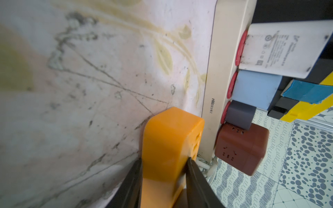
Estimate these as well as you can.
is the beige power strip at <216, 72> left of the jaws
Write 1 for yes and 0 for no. 0
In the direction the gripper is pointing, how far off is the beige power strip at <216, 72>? Looks like 3.4 in.
